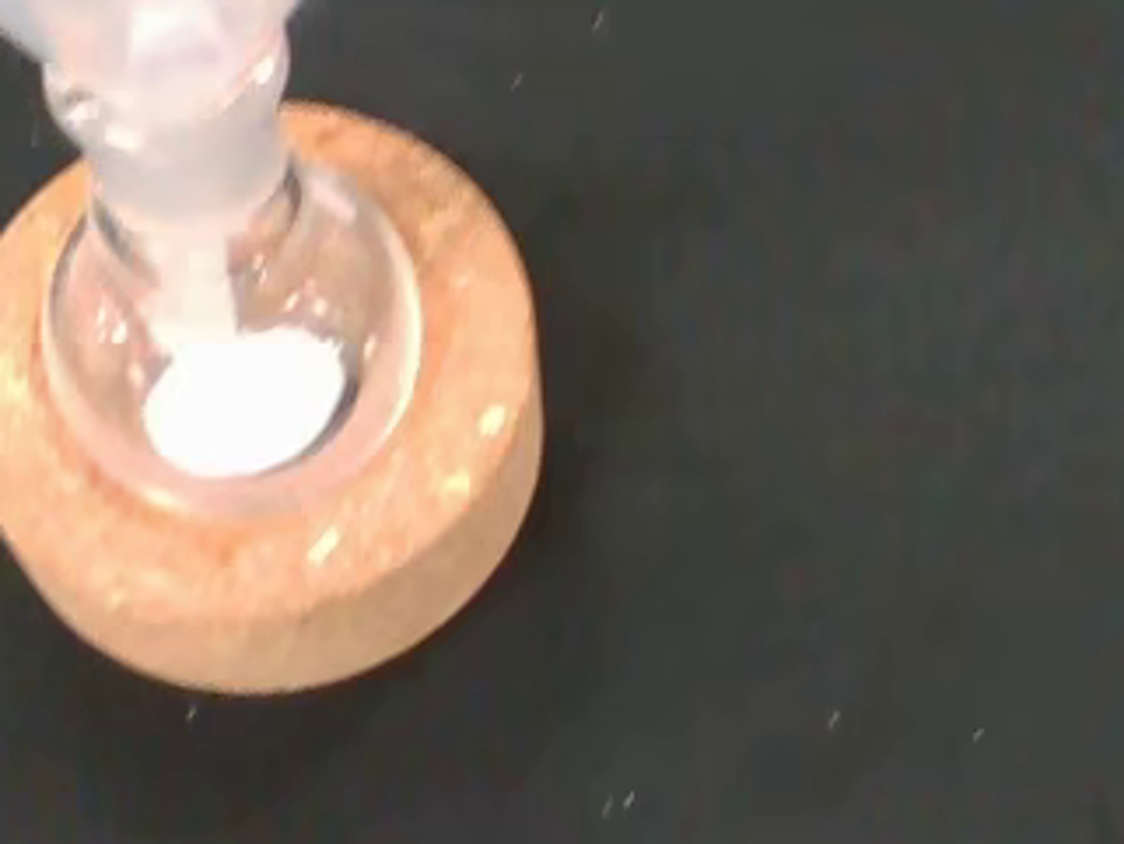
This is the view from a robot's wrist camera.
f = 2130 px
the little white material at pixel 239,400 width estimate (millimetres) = 17
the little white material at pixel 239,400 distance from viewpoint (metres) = 0.272
